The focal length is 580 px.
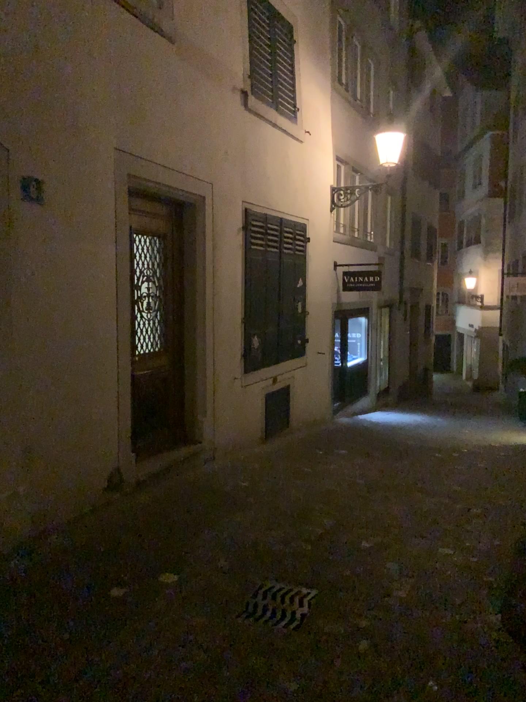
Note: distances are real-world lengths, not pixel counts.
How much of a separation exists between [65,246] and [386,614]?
10.3 feet

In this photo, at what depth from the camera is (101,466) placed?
4750 millimetres

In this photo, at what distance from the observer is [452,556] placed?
3.86 meters

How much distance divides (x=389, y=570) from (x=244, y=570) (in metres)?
0.92

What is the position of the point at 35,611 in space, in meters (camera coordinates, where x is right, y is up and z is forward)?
(-1.21, -1.44, 3.12)

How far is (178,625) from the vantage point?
3049 millimetres

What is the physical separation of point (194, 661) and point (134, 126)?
3.99m

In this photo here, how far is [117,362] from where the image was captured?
15.9 feet

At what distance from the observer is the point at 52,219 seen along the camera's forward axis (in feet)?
13.1

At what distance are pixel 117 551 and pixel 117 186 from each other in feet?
9.15

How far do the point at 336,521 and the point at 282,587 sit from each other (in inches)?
45.5

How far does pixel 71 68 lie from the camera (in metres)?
4.11

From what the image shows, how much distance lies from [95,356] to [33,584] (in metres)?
1.77

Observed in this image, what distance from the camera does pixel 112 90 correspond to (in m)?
4.56

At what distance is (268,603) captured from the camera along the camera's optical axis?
331 centimetres

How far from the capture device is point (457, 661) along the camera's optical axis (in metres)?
2.70

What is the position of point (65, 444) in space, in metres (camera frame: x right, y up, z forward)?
(-1.44, -0.74, 4.28)

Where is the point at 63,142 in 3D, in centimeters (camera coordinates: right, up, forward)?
(-139, 140, 407)
